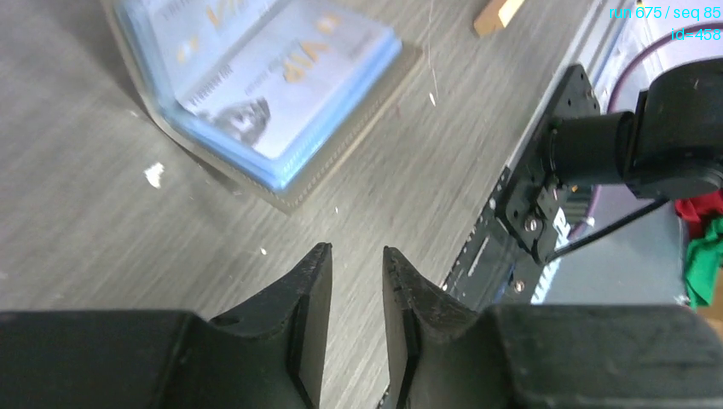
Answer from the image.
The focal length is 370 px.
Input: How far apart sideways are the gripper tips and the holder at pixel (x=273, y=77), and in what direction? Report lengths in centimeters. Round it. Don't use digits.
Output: left: four centimetres
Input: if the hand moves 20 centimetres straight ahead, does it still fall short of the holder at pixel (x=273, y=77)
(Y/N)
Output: N
